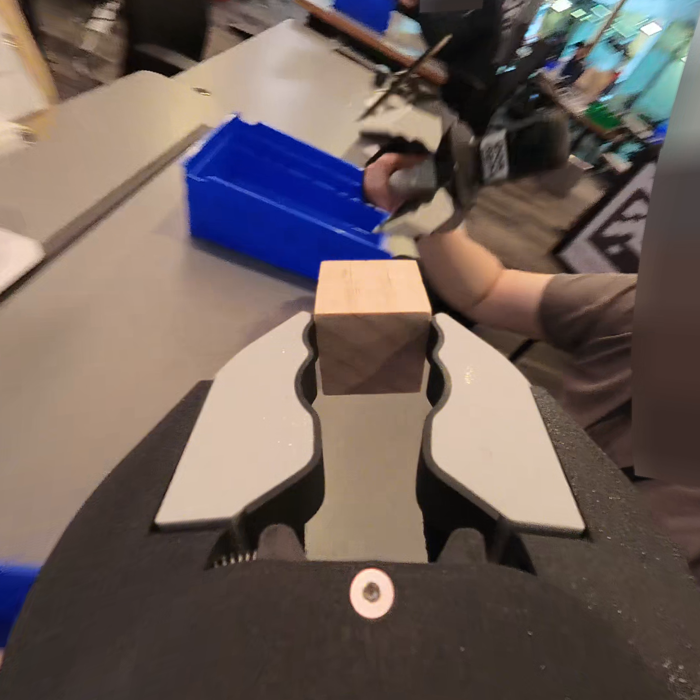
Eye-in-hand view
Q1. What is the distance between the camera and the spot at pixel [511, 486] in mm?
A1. About 67 millimeters from the camera.

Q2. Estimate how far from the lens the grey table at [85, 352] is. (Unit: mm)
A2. Depth: 368 millimeters.

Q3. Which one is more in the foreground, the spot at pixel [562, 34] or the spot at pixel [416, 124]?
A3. It looks like the spot at pixel [416, 124] is nearer.

